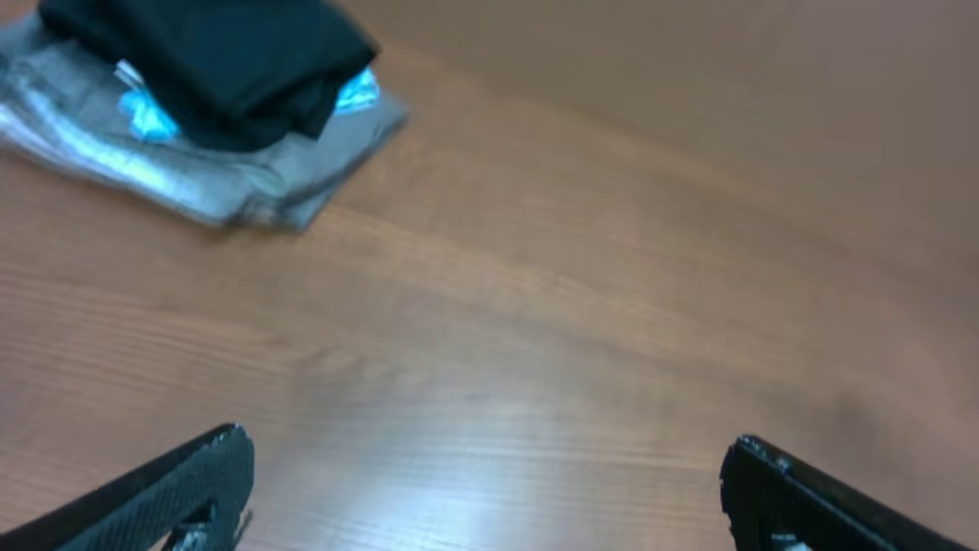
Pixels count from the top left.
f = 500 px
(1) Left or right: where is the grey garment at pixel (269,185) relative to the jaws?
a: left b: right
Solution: a
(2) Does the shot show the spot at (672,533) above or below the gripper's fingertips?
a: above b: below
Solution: b
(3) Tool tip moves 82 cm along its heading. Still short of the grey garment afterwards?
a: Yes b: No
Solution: b
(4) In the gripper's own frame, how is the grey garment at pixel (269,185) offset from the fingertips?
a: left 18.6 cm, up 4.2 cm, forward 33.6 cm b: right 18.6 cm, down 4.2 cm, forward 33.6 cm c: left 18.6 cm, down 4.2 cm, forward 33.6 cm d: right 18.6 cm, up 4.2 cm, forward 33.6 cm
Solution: c
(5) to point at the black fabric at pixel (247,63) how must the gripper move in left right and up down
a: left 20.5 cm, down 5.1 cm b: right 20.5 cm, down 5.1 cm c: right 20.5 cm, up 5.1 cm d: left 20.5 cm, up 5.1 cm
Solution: d
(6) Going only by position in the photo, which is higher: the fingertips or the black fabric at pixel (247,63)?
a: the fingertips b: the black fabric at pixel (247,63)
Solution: b
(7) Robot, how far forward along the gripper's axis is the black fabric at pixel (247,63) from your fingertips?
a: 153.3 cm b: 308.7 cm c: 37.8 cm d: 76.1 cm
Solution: c
